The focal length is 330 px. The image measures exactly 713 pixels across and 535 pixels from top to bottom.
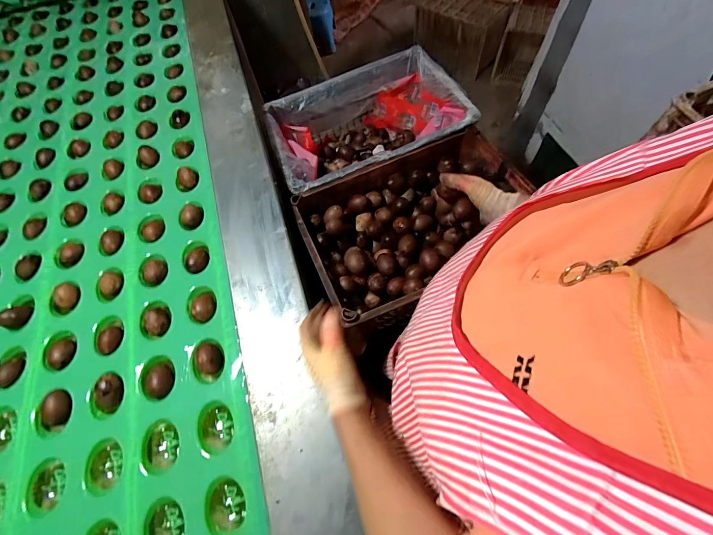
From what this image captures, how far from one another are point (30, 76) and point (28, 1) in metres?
0.335

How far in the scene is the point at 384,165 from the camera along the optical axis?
700 millimetres

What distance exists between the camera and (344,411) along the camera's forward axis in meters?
0.372

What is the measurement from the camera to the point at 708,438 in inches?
4.49

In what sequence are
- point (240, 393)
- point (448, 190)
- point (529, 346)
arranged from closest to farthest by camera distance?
point (529, 346)
point (240, 393)
point (448, 190)

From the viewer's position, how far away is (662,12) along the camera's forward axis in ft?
2.876

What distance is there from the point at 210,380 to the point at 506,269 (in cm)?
46.5

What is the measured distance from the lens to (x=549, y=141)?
1392 millimetres

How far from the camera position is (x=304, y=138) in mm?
881

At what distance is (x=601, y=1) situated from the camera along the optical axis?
961 mm

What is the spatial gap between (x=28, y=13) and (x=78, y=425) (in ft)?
4.136

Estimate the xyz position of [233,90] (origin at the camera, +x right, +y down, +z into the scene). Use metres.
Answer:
(-0.285, -0.409, 0.772)

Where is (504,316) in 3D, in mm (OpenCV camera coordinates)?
(98, 32, 222)

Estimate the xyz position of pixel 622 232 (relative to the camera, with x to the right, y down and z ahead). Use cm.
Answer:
(16.9, -2.3, 21.2)

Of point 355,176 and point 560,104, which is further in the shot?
point 560,104

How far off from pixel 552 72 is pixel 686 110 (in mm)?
858

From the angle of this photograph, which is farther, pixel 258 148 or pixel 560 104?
pixel 560 104

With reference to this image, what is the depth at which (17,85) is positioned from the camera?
872mm

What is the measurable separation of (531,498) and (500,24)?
7.544 feet

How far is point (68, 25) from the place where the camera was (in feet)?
3.259

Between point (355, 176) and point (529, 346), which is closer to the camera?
point (529, 346)

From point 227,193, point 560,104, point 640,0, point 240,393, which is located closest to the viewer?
point 240,393

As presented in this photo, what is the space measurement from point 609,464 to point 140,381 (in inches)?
22.65
